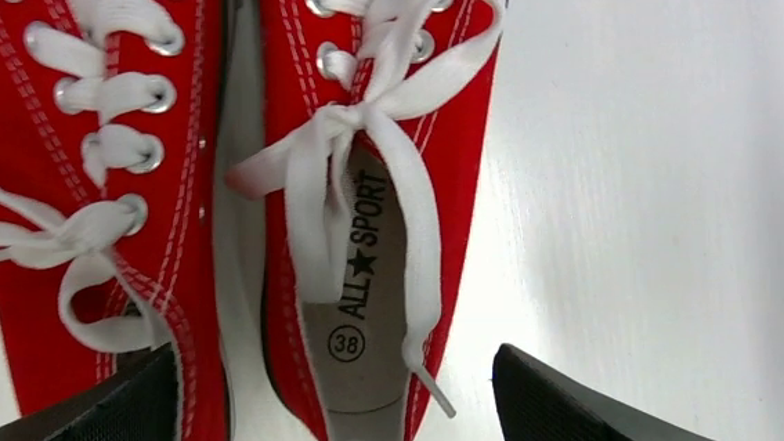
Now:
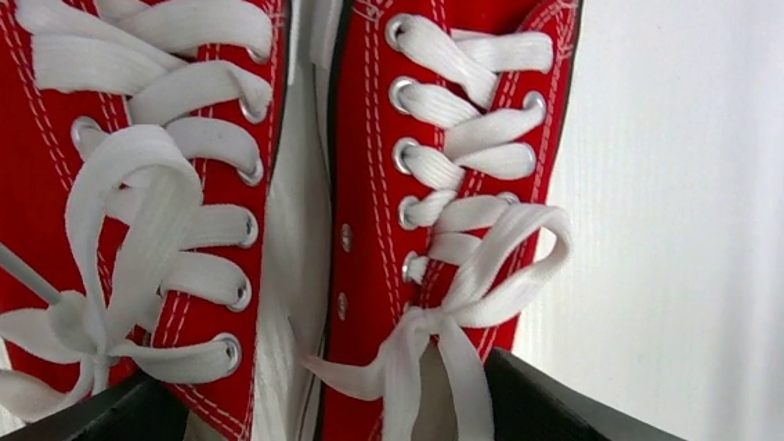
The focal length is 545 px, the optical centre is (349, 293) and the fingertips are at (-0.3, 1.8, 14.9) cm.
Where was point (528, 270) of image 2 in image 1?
[459, 47]
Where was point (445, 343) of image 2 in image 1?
[375, 140]
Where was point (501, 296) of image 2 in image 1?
[429, 78]
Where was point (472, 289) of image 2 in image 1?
[393, 69]
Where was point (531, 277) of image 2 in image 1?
[463, 57]
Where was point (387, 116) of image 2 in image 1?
out of view
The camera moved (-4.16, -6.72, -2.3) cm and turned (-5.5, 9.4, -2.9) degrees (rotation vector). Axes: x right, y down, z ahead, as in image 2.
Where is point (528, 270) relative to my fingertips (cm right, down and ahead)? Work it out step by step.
Same point in image 1: (459, 47)
Lens distortion: small
Corrected for the turn = (459, 47) rotated by (5.5, -9.4, 2.9) degrees = (385, -9)
Parallax in y = -9 - 270 = -279 px
Pixels from centre = -9 - 293 = -302 px
Depth = (focal length · move down - pixels from centre · move ahead) / parallax = (545 · (-6.72) - (-302) · (-2.3)) / (-279) = (-3662.4 - 694.6) / (-279) = -4357 / (-279) = 15.6 cm
Right of the camera = (x - centre x) · depth / focal length = (528 - 349) · 15.6 / 545 = 5.1 cm
Down from the camera = (y - centre y) · depth / focal length = (270 - 293) · 15.6 / 545 = -0.7 cm
Offset = (right, down, depth) - fingertips = (5.1, -0.7, 15.6) - (-0.3, 1.8, 14.9) = (5.4, -2.5, 0.7) cm
Between the fingers? no
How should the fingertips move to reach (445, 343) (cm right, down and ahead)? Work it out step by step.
Same point in image 1: (375, 140)
Lens distortion: small
Corrected for the turn = (375, 140) rotated by (5.5, -9.4, 2.9) degrees = (294, 80)
Parallax in y = 80 - 343 = -263 px
Pixels from centre = 80 - 293 = -213 px
Depth = (focal length · move down - pixels from centre · move ahead) / parallax = (545 · (-6.72) - (-213) · (-2.3)) / (-263) = (-3662.4 - 489.9) / (-263) = -4152.3 / (-263) = 15.8 cm
Right of the camera = (x - centre x) · depth / focal length = (445 - 349) · 15.8 / 545 = 2.8 cm
Down from the camera = (y - centre y) · depth / focal length = (343 - 293) · 15.8 / 545 = 1.4 cm
Offset = (right, down, depth) - fingertips = (2.8, 1.4, 15.8) - (-0.3, 1.8, 14.9) = (3.1, -0.4, 0.9) cm
Between the fingers? maybe
